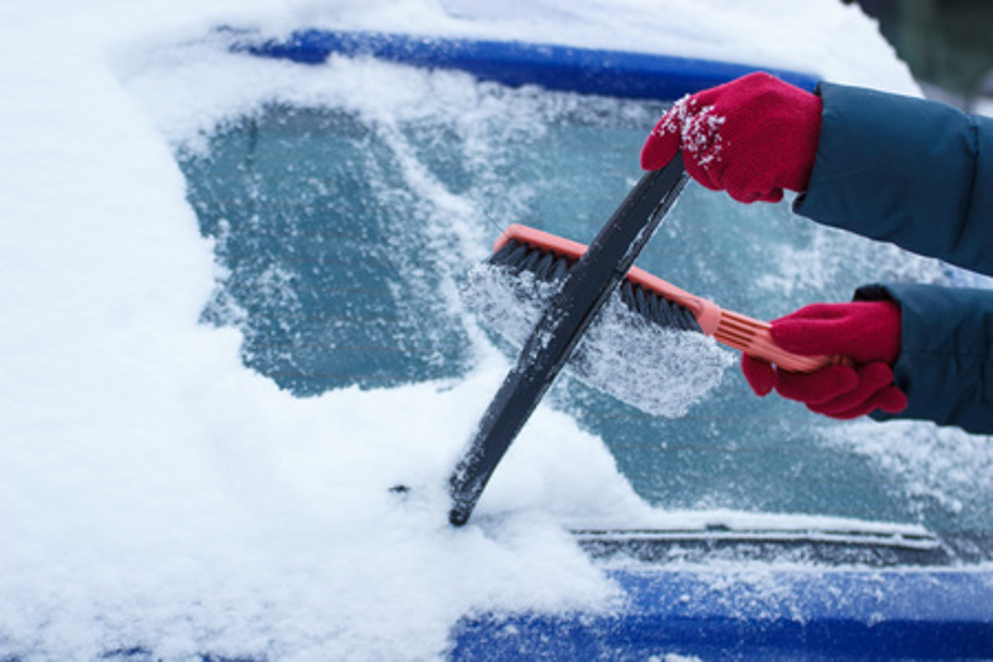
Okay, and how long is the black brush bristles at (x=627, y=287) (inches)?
Approx. 6.5in.

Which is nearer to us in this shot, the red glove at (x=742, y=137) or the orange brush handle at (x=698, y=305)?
The red glove.

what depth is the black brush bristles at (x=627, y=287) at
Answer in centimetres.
Approx. 80.0cm.

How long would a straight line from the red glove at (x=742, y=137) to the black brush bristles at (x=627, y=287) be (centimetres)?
Approx. 17.0cm.

